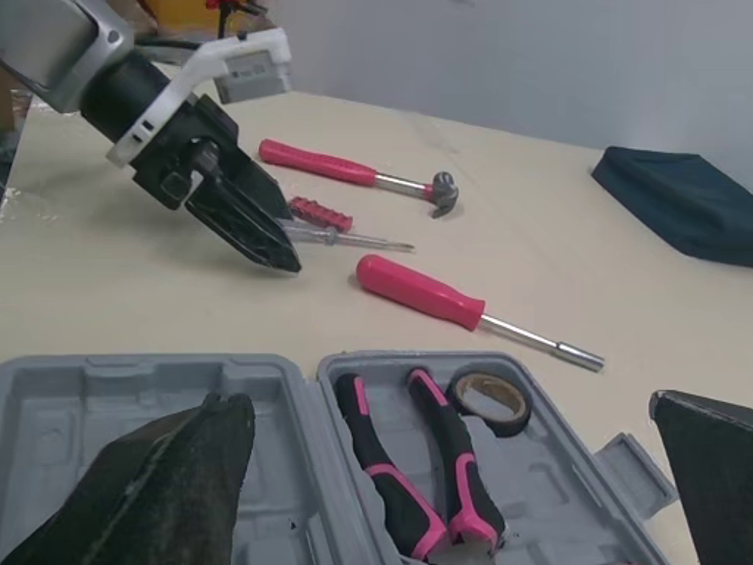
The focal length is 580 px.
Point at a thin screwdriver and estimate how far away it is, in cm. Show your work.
Position in the image: (381, 275)
Opposite edges: (357, 266), (603, 365)
Apparent span = √((603 − 357)² + (365 − 266)²) = 265 px
True span ≈ 17.1 cm
Distance = focal length × true span ÷ apparent span = 580 × 17.1 ÷ 265 = 37.4 cm
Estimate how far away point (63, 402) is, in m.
0.230
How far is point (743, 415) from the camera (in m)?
0.076
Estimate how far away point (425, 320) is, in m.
0.368
